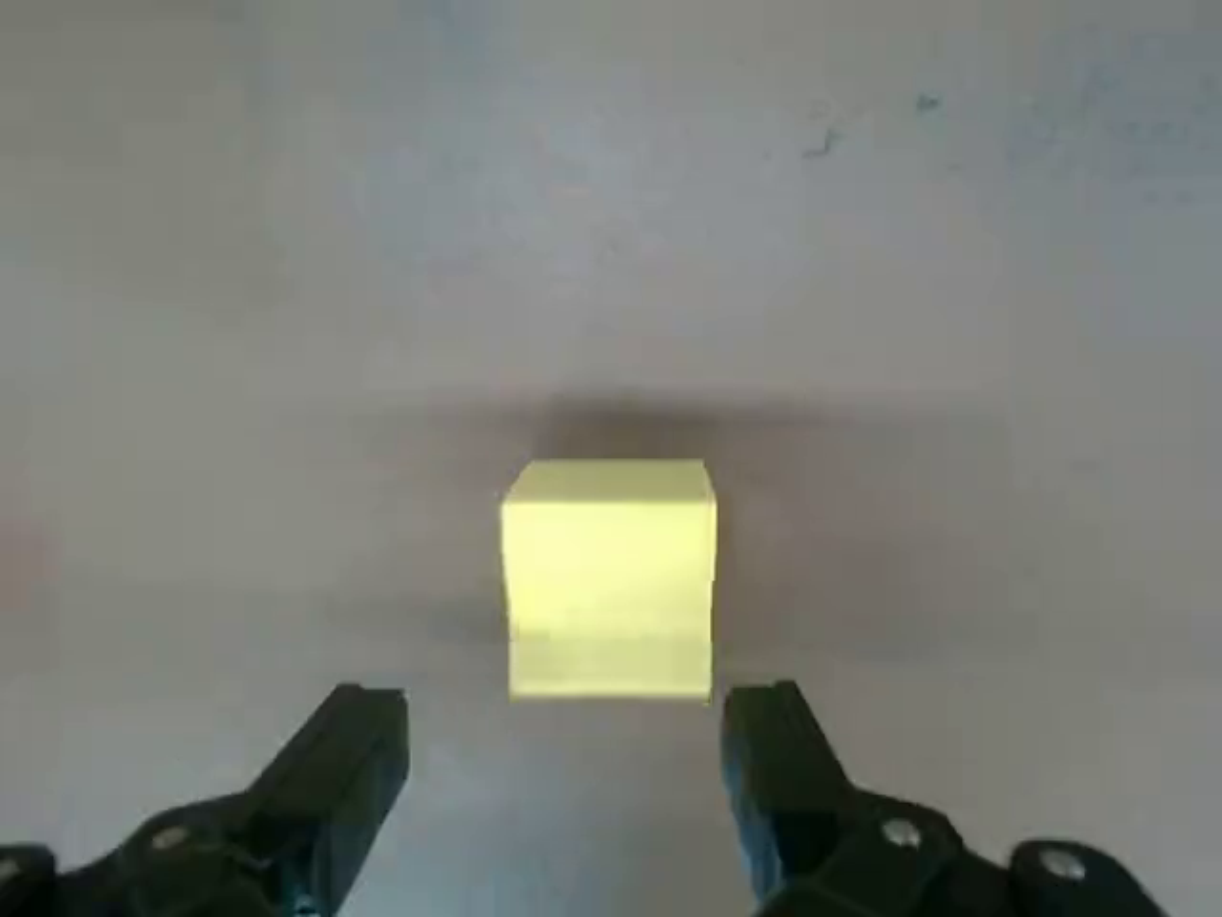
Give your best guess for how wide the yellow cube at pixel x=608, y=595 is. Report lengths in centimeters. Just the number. 6.0
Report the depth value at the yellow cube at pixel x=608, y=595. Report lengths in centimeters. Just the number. 21.1
